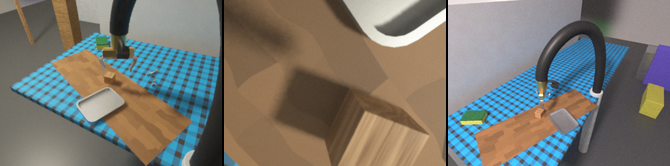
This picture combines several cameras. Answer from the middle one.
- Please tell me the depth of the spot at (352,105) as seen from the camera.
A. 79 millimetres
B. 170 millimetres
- B.
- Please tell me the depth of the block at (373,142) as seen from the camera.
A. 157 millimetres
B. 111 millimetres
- A.
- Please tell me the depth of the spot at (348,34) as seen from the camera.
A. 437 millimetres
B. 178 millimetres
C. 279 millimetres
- B.
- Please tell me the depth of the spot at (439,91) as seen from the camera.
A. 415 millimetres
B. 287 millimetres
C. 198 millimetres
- C.
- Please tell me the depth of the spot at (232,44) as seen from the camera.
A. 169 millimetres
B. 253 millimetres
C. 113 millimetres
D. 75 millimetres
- A.
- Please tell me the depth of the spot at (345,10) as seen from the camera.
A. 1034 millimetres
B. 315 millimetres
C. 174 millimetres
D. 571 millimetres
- C.
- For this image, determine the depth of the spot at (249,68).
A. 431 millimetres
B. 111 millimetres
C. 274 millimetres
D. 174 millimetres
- D.
